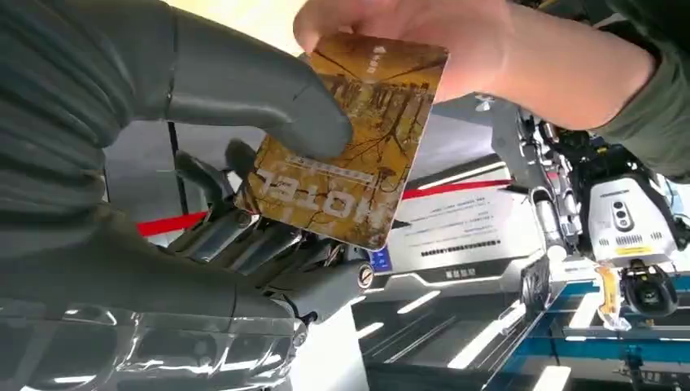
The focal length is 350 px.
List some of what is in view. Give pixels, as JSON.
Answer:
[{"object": "yellow-brown card", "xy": [354, 145]}]

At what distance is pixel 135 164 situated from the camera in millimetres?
2850

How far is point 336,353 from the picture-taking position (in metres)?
3.46

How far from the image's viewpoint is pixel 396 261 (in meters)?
6.92

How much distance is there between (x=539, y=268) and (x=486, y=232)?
5.207 feet

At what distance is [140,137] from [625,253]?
9.426 feet

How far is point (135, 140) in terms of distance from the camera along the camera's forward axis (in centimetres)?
246.6

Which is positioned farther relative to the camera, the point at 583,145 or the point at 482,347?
the point at 482,347

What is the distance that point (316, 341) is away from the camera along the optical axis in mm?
3324

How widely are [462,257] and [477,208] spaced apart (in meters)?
0.91

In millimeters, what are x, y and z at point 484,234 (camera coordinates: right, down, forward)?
(2449, 629, 6200)

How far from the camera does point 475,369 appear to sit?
3.44 meters

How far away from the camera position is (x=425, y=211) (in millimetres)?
6604

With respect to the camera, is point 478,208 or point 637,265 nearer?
point 637,265

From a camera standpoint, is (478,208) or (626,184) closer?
(626,184)

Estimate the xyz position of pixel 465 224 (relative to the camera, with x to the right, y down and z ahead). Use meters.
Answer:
(2.145, 0.466, 6.327)

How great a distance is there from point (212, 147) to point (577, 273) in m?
5.46

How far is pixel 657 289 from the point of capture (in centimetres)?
152.0
